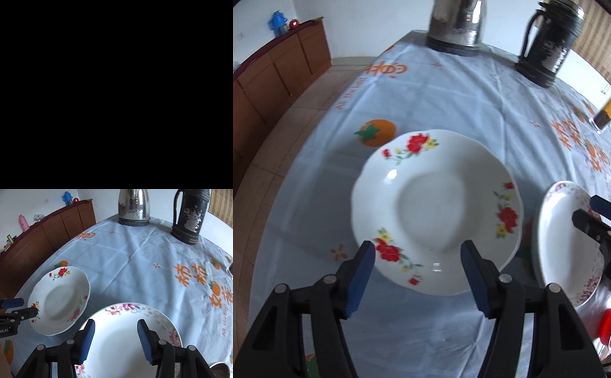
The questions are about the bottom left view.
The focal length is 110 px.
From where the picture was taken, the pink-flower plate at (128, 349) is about 6 in away.
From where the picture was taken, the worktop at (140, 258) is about 11 in away.
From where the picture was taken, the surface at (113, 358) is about 6 in away.
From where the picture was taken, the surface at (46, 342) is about 7 in away.
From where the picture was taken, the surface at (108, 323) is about 7 in away.
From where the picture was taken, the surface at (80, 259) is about 12 in away.
